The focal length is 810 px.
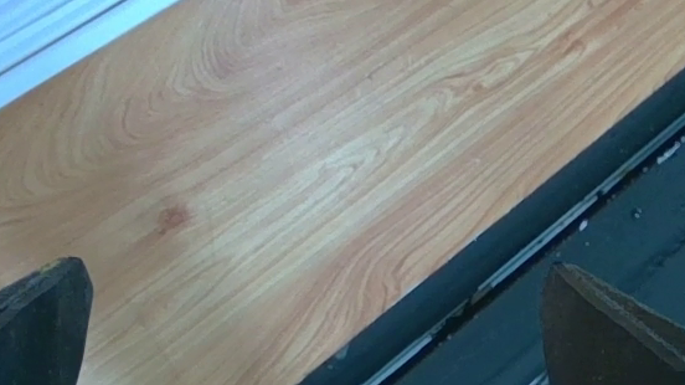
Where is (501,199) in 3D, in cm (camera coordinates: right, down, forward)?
(9.3, 0.4, 47.8)

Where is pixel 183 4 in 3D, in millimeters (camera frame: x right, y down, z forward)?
(-76, -90, 381)

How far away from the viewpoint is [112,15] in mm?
365

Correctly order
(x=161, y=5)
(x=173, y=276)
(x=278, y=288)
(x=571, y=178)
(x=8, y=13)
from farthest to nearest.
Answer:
(x=571, y=178) > (x=278, y=288) > (x=173, y=276) > (x=161, y=5) > (x=8, y=13)

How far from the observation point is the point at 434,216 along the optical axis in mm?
460

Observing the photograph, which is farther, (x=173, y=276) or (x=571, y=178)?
(x=571, y=178)

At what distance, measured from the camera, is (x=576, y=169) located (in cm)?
50.9

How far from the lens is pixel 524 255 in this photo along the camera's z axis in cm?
49.9

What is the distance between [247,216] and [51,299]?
0.930ft

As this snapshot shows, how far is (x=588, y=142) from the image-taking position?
500 millimetres

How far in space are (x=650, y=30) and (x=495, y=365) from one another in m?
0.230

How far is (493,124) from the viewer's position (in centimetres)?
46.8

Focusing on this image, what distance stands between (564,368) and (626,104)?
40.4 centimetres

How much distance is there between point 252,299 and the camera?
16.49 inches

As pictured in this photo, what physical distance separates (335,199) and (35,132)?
156mm

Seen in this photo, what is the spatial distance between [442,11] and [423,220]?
0.116 m

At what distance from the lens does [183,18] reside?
0.382 meters

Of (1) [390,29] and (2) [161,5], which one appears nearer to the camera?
(2) [161,5]

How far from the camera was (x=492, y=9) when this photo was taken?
0.456 m

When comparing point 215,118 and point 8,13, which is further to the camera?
point 215,118

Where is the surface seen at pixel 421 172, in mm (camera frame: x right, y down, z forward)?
(43, -11, 452)

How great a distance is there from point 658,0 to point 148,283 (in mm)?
355

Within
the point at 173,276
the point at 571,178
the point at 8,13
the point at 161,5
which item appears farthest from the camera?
the point at 571,178
